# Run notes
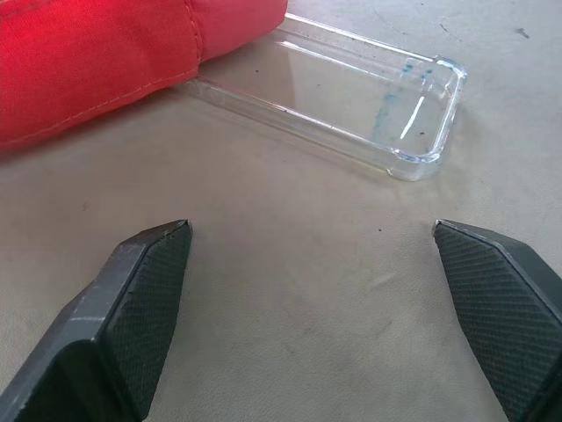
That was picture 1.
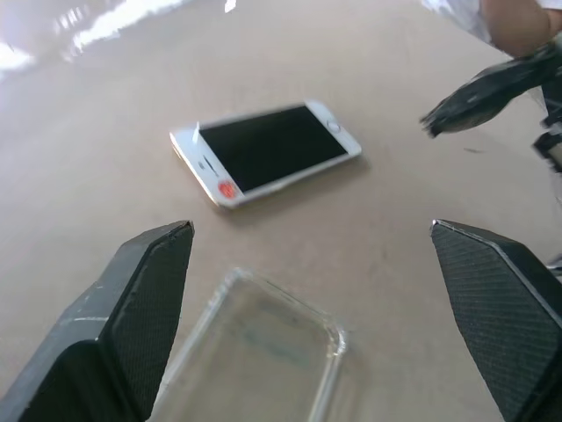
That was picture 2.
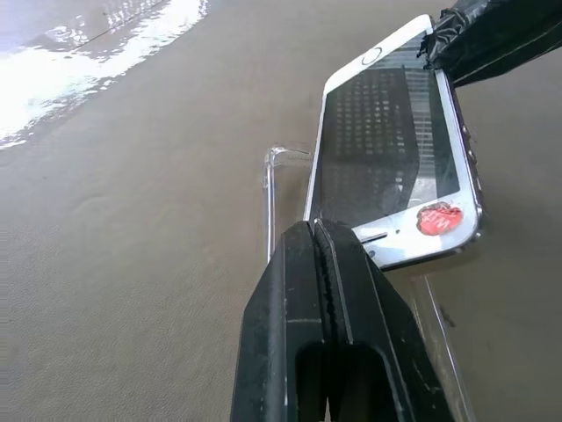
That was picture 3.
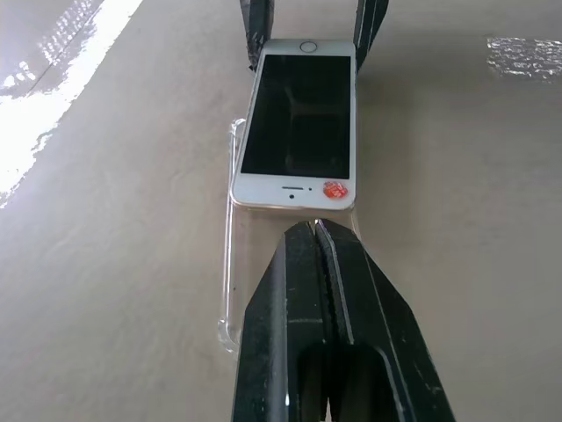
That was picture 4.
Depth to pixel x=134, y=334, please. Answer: Somewhere near 13.6 cm.
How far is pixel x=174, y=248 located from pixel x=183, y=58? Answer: Somewhere around 14.0 cm.
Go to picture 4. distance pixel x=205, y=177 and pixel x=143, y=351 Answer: That's roughly 8.5 cm.
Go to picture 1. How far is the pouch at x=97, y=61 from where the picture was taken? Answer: The camera is 9.4 cm from the pouch at x=97, y=61.
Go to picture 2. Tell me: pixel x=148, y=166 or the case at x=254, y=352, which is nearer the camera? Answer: The case at x=254, y=352 is closer to the camera.
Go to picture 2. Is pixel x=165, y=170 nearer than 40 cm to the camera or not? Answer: yes
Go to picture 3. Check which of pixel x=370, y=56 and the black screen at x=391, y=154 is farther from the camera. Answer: It would be pixel x=370, y=56.
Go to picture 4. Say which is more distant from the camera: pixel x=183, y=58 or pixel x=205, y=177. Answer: The farther one is pixel x=183, y=58.
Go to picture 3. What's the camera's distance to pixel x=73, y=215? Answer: 12.5 cm or so.
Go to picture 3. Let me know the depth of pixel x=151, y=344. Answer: Somewhere near 10.1 cm.
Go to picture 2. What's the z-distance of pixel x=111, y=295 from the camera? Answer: Estimated at 6.1 cm.
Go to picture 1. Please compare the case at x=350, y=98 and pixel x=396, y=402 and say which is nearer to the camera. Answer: Pixel x=396, y=402 is closer to the camera.
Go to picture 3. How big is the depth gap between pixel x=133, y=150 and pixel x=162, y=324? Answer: 4.4 cm, approximately.
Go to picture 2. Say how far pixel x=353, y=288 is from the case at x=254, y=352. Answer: 6.3 cm
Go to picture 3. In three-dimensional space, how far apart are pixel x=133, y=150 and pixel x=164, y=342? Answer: Close to 8.6 cm.
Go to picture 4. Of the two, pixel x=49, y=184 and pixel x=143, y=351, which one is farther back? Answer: Pixel x=49, y=184.
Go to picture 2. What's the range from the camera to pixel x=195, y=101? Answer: Around 22.6 cm.
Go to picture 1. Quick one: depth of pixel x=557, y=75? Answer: About 14.9 cm.
